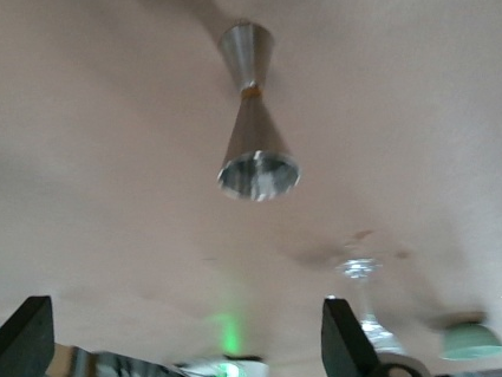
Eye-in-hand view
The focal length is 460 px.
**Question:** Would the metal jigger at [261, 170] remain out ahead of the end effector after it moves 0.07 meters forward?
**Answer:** yes

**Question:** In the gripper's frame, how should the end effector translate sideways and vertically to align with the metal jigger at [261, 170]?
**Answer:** right by 0.038 meters / up by 0.040 meters

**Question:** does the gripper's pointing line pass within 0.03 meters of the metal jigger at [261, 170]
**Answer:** no

